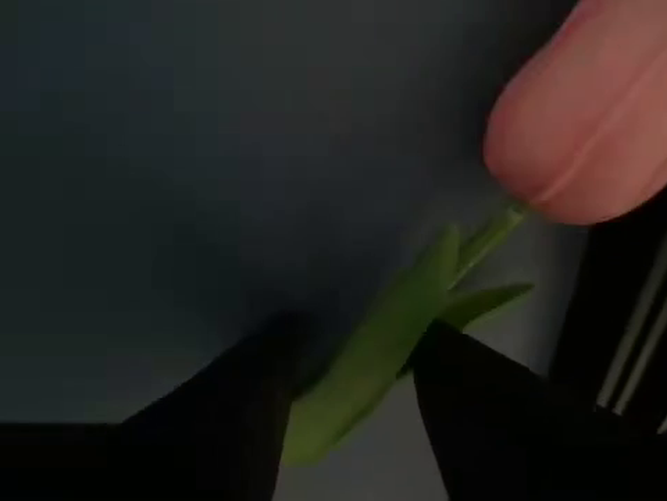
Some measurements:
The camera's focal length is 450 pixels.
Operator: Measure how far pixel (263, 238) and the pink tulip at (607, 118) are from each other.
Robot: 2.4 inches
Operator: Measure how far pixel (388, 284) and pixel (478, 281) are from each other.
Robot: 0.9 inches
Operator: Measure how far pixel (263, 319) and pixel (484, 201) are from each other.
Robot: 2.2 inches
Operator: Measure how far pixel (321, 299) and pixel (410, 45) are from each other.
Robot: 2.1 inches
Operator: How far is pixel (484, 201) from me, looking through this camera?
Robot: 4.1 inches
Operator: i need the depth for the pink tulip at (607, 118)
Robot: 2.8 inches
